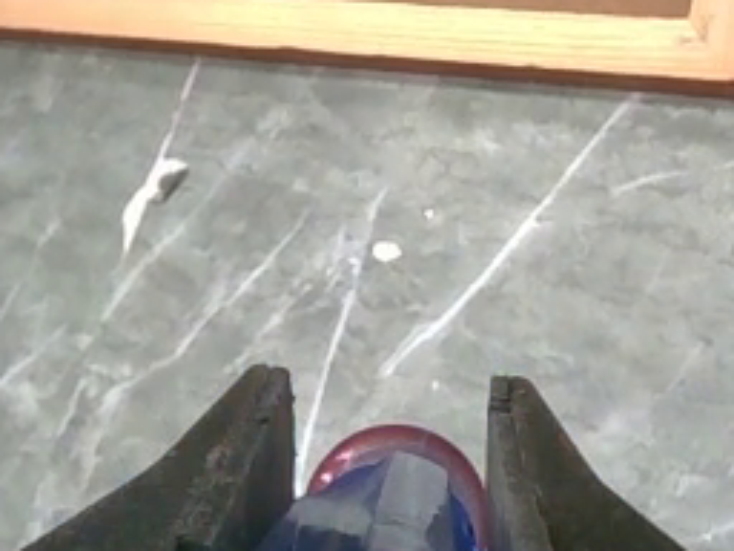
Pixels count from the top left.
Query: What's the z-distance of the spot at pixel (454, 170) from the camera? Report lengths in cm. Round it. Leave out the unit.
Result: 32
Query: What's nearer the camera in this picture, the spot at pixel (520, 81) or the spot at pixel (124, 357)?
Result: spot at pixel (520, 81)
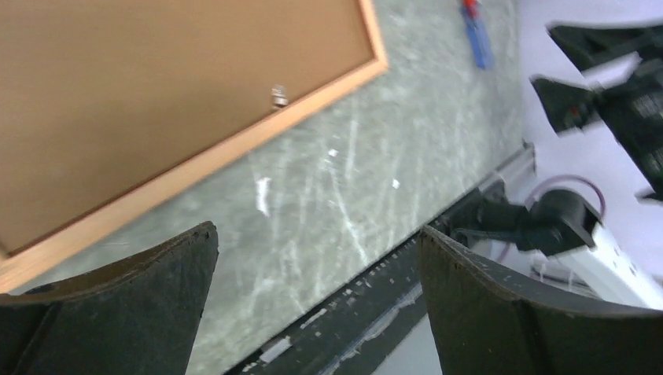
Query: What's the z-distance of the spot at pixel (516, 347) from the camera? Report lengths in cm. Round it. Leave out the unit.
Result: 7
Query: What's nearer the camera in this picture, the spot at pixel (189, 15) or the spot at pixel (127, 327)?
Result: spot at pixel (127, 327)
